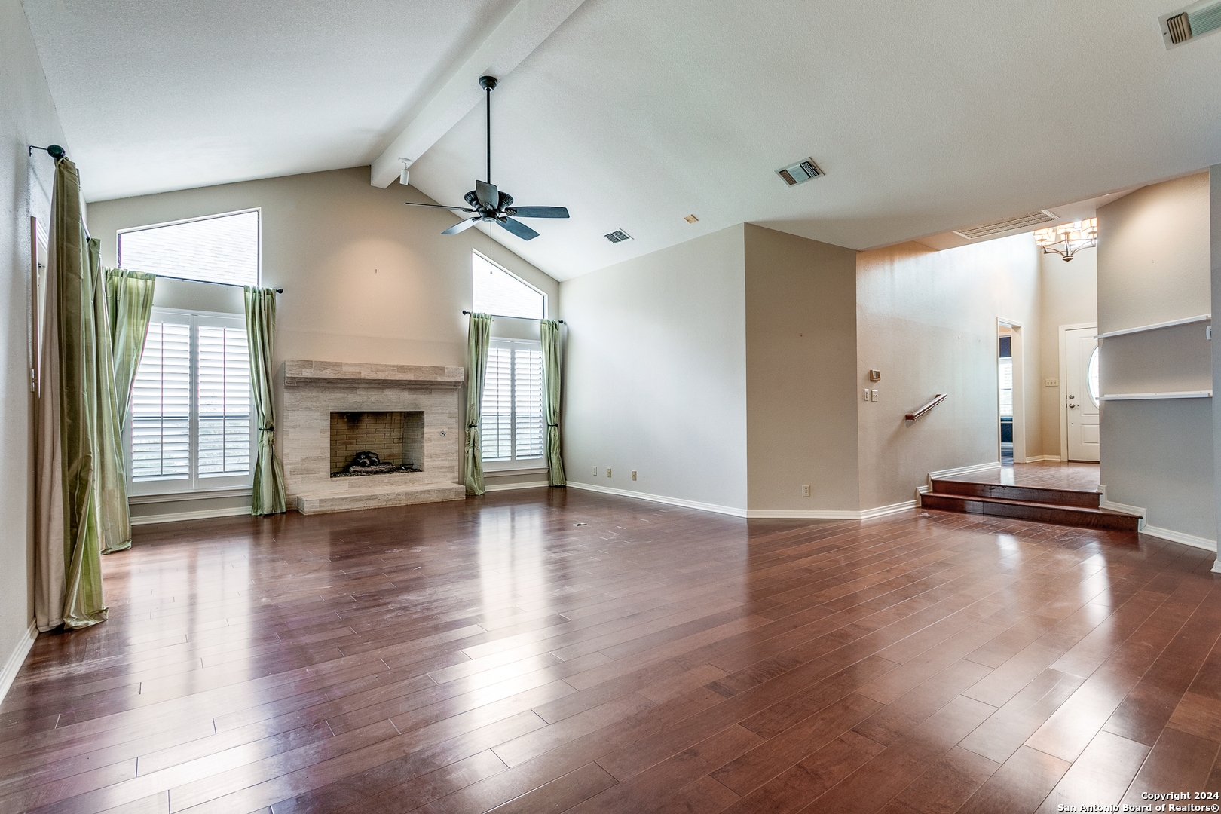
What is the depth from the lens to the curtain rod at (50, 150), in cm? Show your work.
Opposite edges: (28, 152), (65, 152)
Real span across the line of sight ≈ 18.7 cm
Span in the image = 65 - 28 = 37 px
Focal length ≈ 580 px
Distance = focal length × real span / span in the image = 580 × 18.7 / 37 = 293.1 cm
